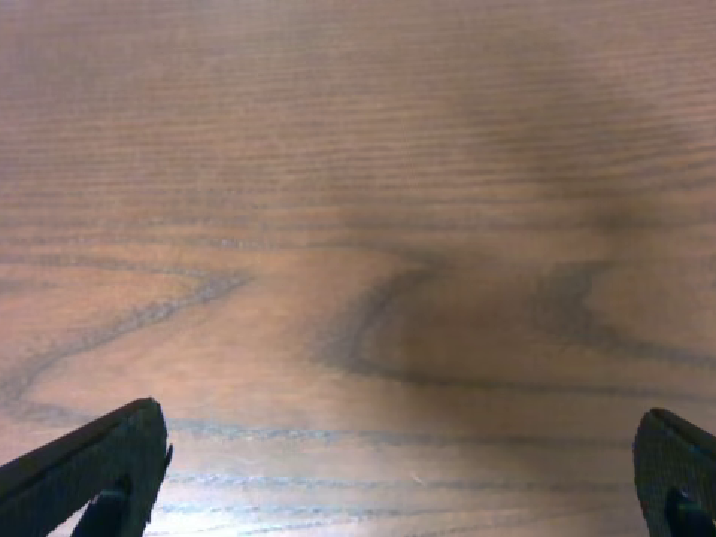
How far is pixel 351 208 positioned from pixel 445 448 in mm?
109

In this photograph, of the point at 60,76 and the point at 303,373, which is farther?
the point at 60,76

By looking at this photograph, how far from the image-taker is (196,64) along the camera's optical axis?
0.830ft

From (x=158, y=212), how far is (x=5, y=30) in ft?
0.477

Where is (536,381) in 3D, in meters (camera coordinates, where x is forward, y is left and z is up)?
(0.190, -0.072, -0.045)

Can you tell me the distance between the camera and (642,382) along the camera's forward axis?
7.30 inches

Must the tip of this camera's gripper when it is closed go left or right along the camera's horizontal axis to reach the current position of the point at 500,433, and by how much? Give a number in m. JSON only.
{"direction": "right", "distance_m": 0.048}

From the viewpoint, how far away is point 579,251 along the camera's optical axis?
0.204 meters

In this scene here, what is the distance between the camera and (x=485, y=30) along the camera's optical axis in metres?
0.244

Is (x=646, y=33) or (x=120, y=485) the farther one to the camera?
(x=646, y=33)

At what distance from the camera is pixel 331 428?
19.2 centimetres

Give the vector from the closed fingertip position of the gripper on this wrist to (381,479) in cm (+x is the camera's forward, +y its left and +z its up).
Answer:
(9.0, -0.2, -4.6)

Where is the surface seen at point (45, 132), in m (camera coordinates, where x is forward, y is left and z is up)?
(0.248, 0.152, 0.067)

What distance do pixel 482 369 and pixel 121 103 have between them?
21.5 cm

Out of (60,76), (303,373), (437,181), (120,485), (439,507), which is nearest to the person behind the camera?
(120,485)

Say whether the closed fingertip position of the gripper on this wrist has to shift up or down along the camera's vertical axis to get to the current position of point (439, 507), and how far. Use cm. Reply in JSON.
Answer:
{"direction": "down", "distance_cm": 5.6}

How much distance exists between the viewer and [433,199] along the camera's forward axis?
0.715 ft

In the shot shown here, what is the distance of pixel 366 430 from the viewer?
0.626ft

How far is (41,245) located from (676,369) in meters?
0.280

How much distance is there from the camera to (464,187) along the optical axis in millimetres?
219

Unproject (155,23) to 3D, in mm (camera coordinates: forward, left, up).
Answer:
(264, 106, 130)

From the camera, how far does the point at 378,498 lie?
0.600 feet

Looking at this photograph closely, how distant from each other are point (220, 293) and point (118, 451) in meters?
0.134

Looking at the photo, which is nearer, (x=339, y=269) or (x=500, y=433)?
(x=500, y=433)

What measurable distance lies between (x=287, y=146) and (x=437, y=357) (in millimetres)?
121

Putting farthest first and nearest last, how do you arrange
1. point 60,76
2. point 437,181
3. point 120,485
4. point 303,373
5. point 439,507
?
point 60,76, point 437,181, point 303,373, point 439,507, point 120,485

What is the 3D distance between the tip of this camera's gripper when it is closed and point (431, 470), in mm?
101
